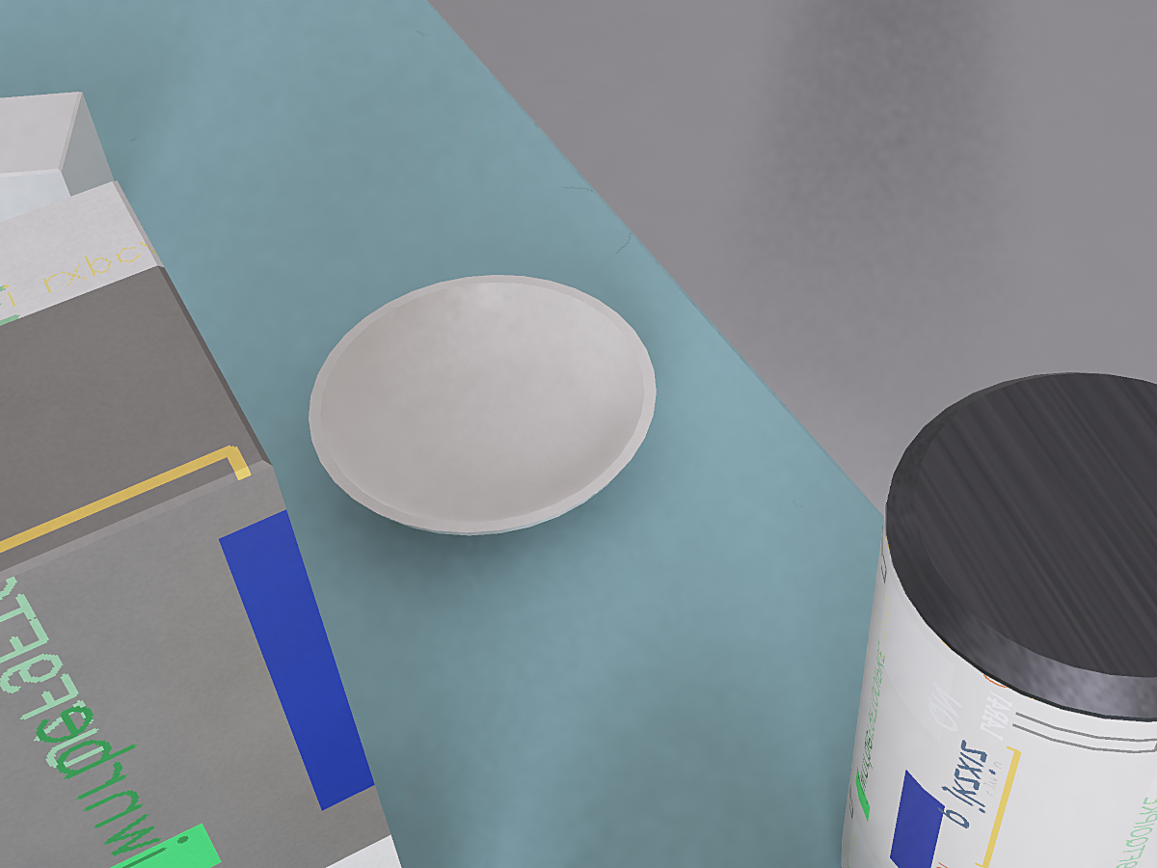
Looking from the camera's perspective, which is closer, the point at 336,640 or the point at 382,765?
the point at 382,765

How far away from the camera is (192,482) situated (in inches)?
7.62

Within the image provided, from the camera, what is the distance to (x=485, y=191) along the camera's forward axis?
487 millimetres

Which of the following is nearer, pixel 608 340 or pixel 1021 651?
pixel 1021 651

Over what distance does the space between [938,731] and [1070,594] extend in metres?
0.032

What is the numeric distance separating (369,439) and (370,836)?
16.4cm

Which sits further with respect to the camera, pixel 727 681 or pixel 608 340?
pixel 608 340

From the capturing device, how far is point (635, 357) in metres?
0.411

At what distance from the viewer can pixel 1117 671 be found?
0.222 metres

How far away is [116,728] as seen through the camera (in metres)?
0.214

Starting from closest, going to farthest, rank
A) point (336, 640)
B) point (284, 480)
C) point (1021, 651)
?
point (1021, 651) → point (336, 640) → point (284, 480)

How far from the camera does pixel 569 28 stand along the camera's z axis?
6.126 feet

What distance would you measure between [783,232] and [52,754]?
4.748ft

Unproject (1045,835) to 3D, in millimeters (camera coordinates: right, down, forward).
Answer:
(73, 63, 250)

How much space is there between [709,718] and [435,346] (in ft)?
0.436

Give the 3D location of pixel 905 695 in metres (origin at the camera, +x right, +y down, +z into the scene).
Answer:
(0.052, 0.041, 0.253)

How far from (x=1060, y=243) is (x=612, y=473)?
129.3cm

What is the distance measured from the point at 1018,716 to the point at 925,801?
4.0 centimetres

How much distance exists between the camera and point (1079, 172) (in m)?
1.643

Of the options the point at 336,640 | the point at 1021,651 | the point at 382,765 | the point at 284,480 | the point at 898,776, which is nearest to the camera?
the point at 1021,651

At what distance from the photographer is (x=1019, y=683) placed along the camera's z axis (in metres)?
0.226

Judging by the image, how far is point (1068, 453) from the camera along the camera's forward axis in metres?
0.248

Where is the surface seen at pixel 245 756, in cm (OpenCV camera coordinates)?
(-4.9, 4.7, 23.3)
